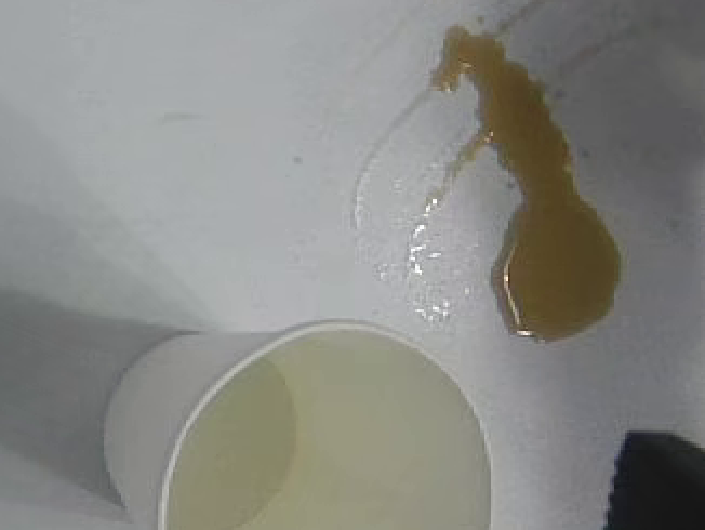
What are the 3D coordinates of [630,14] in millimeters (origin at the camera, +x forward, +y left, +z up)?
(313, -74, 68)

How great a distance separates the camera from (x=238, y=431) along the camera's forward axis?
0.269 metres

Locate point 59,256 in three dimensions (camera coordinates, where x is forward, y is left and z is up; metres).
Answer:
(0.249, 0.067, 0.002)

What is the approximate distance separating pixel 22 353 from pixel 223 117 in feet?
0.240

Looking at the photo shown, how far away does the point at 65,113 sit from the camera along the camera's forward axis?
0.249m

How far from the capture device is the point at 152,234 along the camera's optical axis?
25.9 centimetres

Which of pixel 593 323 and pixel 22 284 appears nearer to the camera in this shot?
pixel 22 284

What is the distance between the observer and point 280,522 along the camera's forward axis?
26.5 centimetres

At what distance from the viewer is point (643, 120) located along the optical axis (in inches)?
12.42

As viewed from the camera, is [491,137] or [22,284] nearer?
[22,284]

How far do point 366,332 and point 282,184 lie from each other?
72 millimetres

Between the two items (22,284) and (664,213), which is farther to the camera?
(664,213)

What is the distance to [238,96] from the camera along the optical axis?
267 millimetres

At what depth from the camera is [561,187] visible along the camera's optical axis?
306 millimetres

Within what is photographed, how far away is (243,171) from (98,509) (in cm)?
8.7

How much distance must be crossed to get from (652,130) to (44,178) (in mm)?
167

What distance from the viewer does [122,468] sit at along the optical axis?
9.01 inches

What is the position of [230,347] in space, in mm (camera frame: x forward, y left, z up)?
(223, 25, -17)

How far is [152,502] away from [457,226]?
0.129 metres

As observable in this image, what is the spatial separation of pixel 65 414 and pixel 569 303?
138 millimetres

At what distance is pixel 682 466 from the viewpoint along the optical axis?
114 millimetres
